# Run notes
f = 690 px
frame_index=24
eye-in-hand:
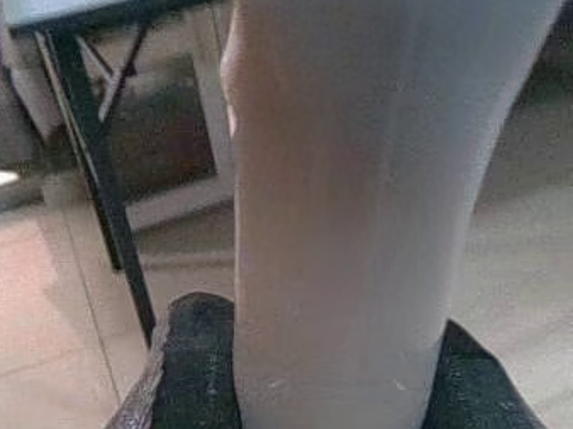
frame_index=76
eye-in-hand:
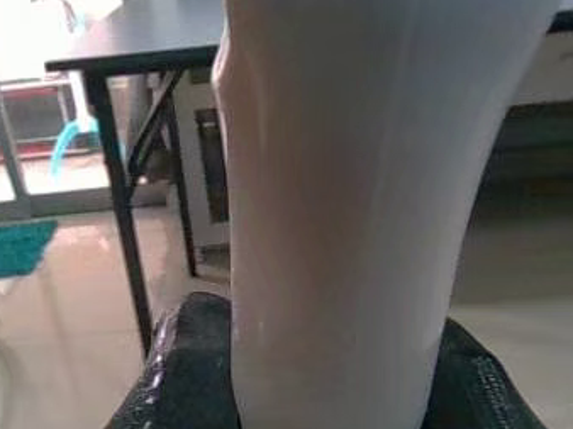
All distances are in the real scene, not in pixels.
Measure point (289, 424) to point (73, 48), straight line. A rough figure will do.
Approx. 951 millimetres.
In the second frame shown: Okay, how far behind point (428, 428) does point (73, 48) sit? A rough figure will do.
Approx. 868 millimetres.
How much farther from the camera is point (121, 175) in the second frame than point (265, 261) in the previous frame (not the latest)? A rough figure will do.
879 millimetres.
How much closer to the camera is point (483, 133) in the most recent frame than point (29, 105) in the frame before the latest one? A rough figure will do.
1313 millimetres.
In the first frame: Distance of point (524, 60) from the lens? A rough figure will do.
Approx. 59 millimetres.
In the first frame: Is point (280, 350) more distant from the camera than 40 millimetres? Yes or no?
Yes.
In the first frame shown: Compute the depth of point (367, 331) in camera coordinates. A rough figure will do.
Approx. 58 millimetres.
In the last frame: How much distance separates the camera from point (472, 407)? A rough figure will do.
Approx. 66 millimetres.
